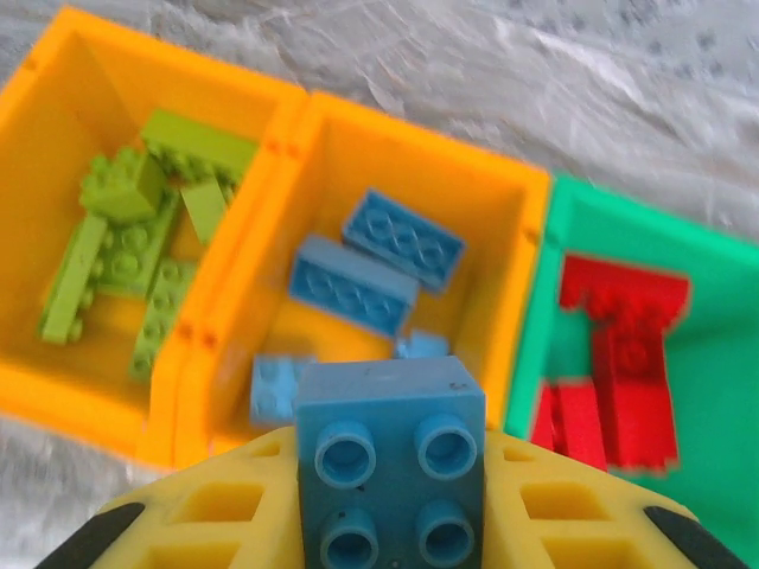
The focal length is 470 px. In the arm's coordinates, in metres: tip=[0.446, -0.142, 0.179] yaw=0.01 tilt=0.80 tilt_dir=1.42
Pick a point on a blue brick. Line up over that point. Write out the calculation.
Blue brick: pixel (391, 455)
Going straight down, the gripper lands at: (391, 460)
Offset right in the image ≈ -0.004 m
Offset up in the image ≈ 0.001 m
Image right, in the arm's axes = (cos(yaw), sin(yaw)) = (cos(0.01), sin(0.01)) = (1.000, 0.010)
Image up, in the arm's axes = (-sin(yaw), cos(yaw)) = (-0.010, 1.000)
Move = offset right · image right + offset up · image up = -0.004 · (1.000, 0.010) + 0.001 · (-0.010, 1.000) = (-0.004, 0.001) m
Goal = tip + move = (0.446, -0.142) + (-0.004, 0.001) = (0.442, -0.141) m
Distance to move = √((-0.004)² + 0.001²) = 0.004 m
Lined up to begin with (within 0.02 m)? 0.004 < 0.02, so yes
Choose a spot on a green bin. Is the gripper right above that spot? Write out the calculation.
Green bin: pixel (646, 228)
Going straight down, the gripper lands at: (391, 460)
Offset right in the image ≈ 0.134 m
Offset up in the image ≈ 0.100 m
Image right, in the arm's axes = (cos(yaw), sin(yaw)) = (cos(0.01), sin(0.01)) = (1.000, 0.010)
Image up, in the arm's axes = (-sin(yaw), cos(yaw)) = (-0.010, 1.000)
Move = offset right · image right + offset up · image up = 0.134 · (1.000, 0.010) + 0.100 · (-0.010, 1.000) = (0.133, 0.101) m
Goal = tip + move = (0.446, -0.142) + (0.133, 0.101) = (0.579, -0.041) m
Distance to move = √(0.133² + 0.101²) = 0.167 m
Lined up (within 0.02 m)? 0.167 ≥ 0.02, so no
